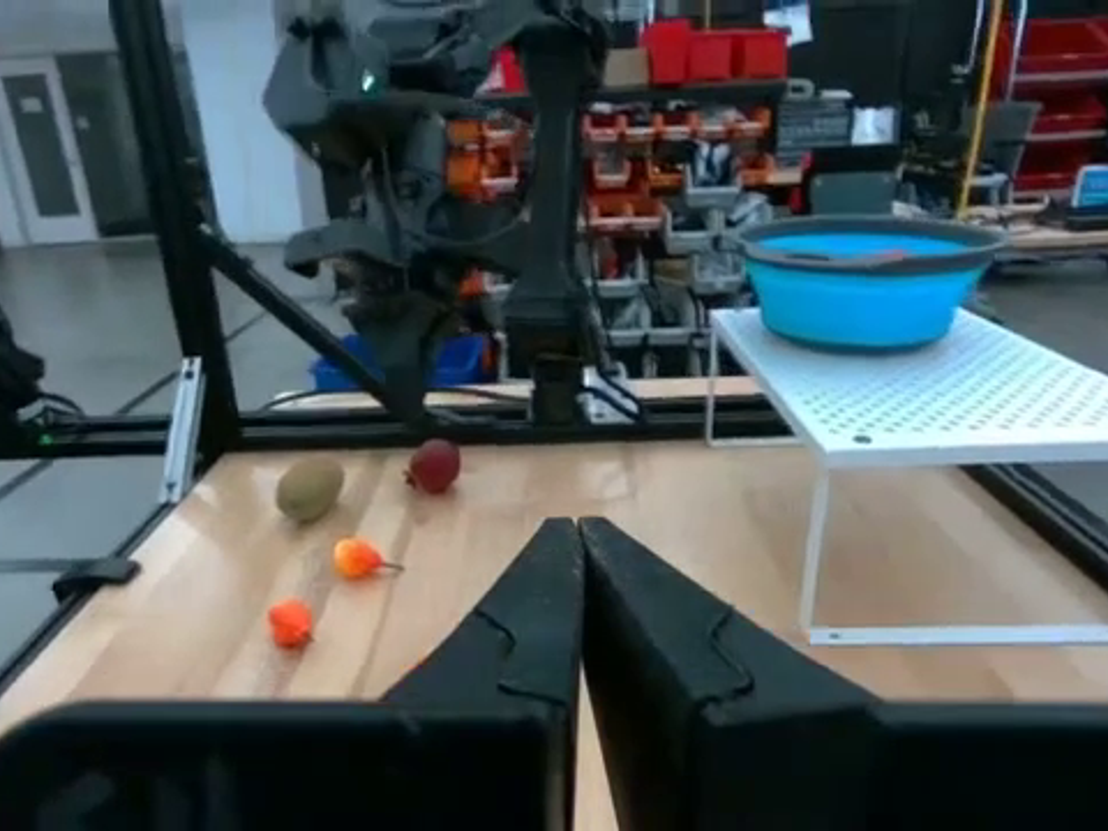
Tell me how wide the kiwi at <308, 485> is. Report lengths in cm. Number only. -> 5.3
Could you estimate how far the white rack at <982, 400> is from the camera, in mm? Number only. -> 464
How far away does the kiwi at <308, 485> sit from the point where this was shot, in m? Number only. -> 0.641
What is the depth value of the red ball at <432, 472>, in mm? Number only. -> 672
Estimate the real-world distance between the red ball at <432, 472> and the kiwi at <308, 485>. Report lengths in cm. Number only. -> 10.9
